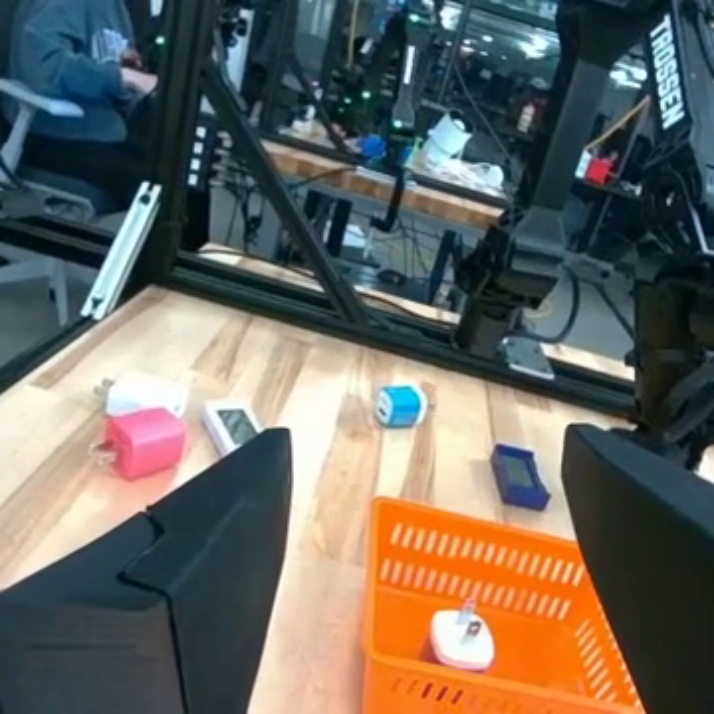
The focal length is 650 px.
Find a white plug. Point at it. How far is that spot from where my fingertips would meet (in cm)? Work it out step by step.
Where the fingertips would meet: pixel (444, 460), depth ≈ 10.9 cm
White plug: pixel (139, 393), depth ≈ 46.0 cm
Forward = object depth - fingertip depth = 46.0 - 10.9 = 35.1 cm
Right of the fingertips ≈ -18.2 cm
Down from the fingertips ≈ 1.3 cm
Distance = √(forward² + right² + down²) = √(35.1² + (-18.2)² + 1.3²) = 39.6 cm
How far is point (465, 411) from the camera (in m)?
0.62
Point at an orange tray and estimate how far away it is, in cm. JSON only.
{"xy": [449, 558], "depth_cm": 38.0}
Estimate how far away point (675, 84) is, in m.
0.47
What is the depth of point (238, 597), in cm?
7.8
